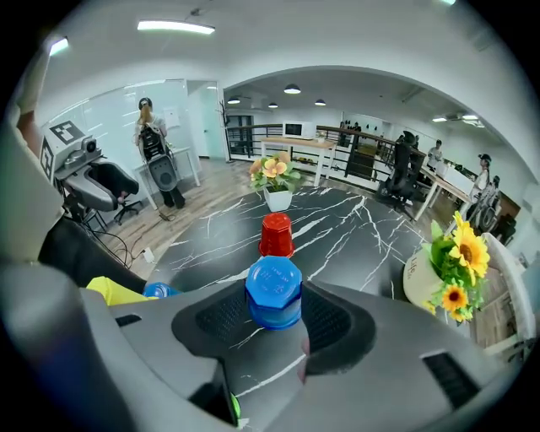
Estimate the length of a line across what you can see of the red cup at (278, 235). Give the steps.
Actual size ≈ 5.3 cm
Opposite edges: (261, 235), (291, 235)
Size in pixels = 291 - 261 = 30 px
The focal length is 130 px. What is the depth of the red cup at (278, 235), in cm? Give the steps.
Depth = focal length × actual size / size in pixels = 130 × 5.3 / 30 = 23.0 cm
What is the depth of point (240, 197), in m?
0.445
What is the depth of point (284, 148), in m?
3.186
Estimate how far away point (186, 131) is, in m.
2.543
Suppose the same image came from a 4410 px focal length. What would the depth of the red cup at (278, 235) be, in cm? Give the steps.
Depth = focal length × actual size / size in pixels = 4410 × 5.3 / 30 = 779.1 cm
